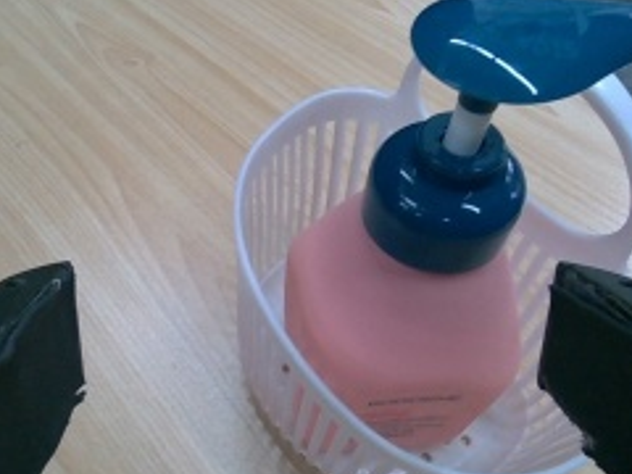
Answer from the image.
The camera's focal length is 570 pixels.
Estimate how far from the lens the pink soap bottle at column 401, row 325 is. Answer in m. Roughly 0.158 m.
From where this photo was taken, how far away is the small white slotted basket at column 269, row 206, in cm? I'd say 22.4 cm.
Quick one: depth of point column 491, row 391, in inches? About 7.0 in.
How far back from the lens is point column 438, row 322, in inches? Approximately 6.2 in.
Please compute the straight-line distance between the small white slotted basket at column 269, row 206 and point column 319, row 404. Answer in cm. ~9.2 cm
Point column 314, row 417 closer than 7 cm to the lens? no
